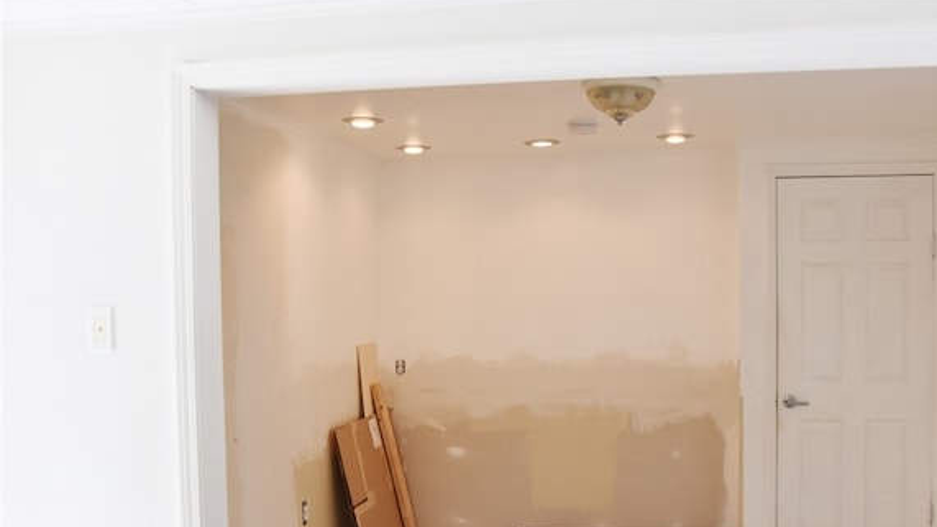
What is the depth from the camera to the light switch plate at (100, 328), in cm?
263.3
